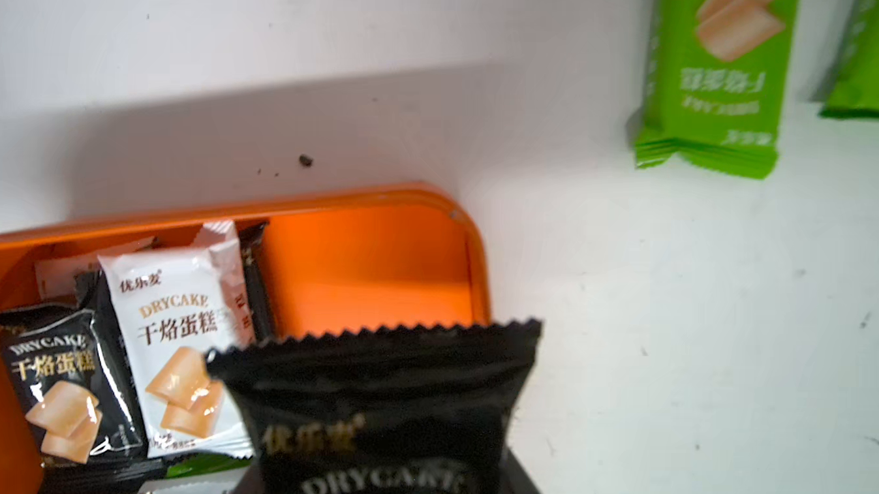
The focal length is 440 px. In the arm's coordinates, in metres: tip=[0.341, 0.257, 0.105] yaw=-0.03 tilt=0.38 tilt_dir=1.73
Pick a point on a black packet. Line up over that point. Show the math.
Black packet: at (383, 432)
Spot straight below the gripper: (381, 461)
Offset right in the picture ~ 0.002 m
Offset up in the picture ~ 0.021 m
Picture right, in the arm's axes = (cos(yaw), sin(yaw)) = (cos(-0.03), sin(-0.03)) = (1.000, -0.030)
Picture up, in the arm's axes = (-sin(yaw), cos(yaw)) = (0.030, 1.000)
Move = offset right * picture right + offset up * picture up = 0.002 * (1.000, -0.030) + 0.021 * (0.030, 1.000) = (0.003, 0.021) m
Goal = tip + move = (0.341, 0.257) + (0.003, 0.021) = (0.344, 0.278) m
Length of the move = sqrt(0.003**2 + 0.021**2) = 0.021 m
Already lined up (within 0.02 m)? 0.021 >= 0.02, so no
